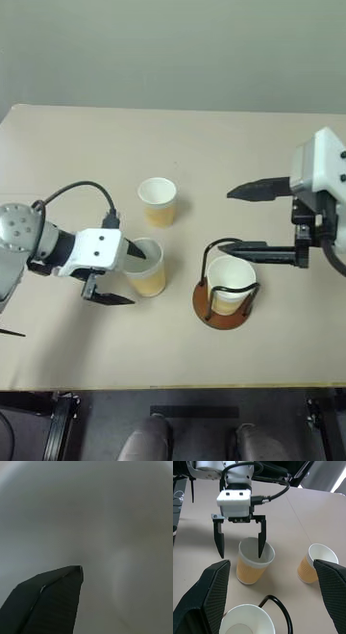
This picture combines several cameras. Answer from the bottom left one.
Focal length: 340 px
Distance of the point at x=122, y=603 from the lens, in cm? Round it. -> The point at x=122, y=603 sits about 17 cm away.
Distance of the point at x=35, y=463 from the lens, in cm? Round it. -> The point at x=35, y=463 sits about 11 cm away.
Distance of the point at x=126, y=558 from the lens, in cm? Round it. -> The point at x=126, y=558 sits about 18 cm away.
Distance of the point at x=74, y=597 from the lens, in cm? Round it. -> The point at x=74, y=597 sits about 10 cm away.
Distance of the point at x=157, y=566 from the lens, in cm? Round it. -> The point at x=157, y=566 sits about 17 cm away.
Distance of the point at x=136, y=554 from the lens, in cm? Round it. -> The point at x=136, y=554 sits about 17 cm away.
